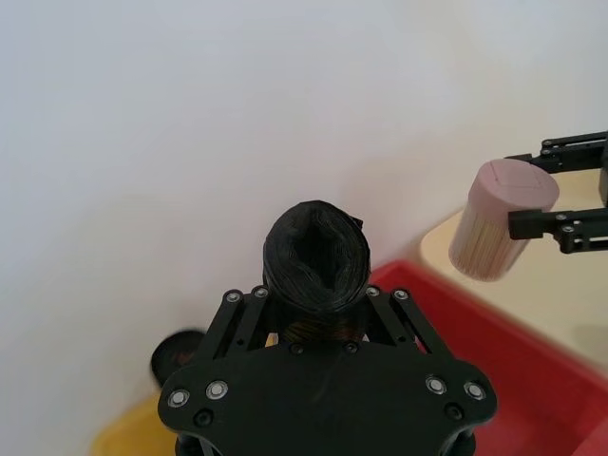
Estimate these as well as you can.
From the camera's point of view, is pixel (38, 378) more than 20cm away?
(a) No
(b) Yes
b
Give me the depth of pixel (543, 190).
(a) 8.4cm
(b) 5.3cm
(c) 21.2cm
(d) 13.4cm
c
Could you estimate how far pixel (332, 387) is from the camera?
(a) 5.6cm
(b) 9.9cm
b
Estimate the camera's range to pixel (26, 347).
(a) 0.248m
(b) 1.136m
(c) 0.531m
a
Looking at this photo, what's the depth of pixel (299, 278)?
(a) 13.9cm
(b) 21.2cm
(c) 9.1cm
a
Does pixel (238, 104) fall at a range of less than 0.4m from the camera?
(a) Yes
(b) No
a
